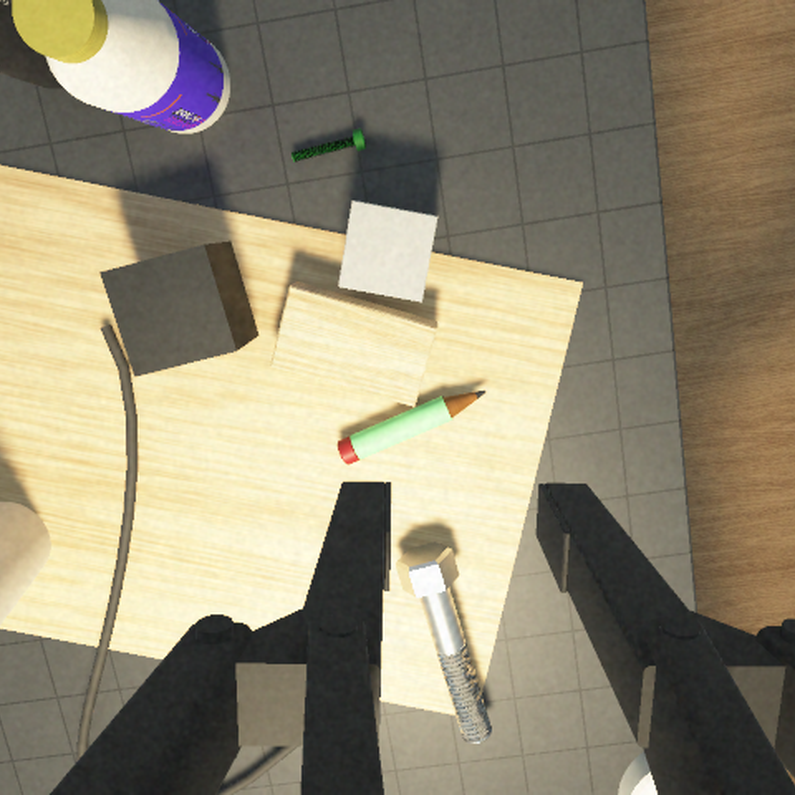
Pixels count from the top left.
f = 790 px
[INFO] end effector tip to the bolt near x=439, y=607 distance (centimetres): 33.3
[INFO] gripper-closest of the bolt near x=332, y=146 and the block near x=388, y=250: block
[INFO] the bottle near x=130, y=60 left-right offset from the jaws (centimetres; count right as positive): -12.0
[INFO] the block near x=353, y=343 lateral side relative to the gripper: left
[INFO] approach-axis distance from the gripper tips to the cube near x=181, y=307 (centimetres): 26.0
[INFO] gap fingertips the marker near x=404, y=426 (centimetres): 30.3
